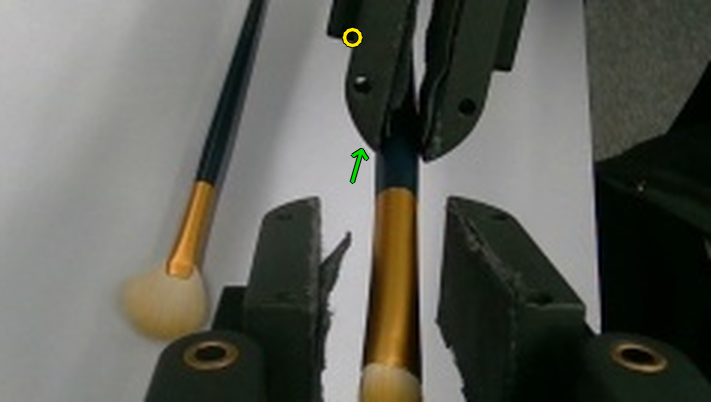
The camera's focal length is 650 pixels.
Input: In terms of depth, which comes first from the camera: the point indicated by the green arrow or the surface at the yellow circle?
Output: the surface at the yellow circle
